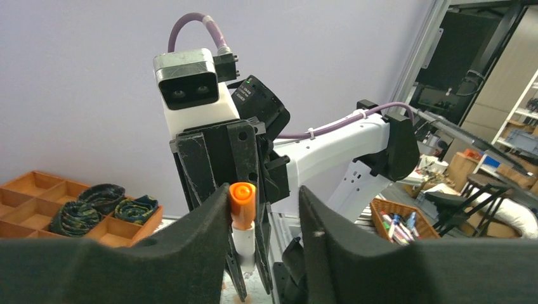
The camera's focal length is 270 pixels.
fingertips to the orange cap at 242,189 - 2 cm
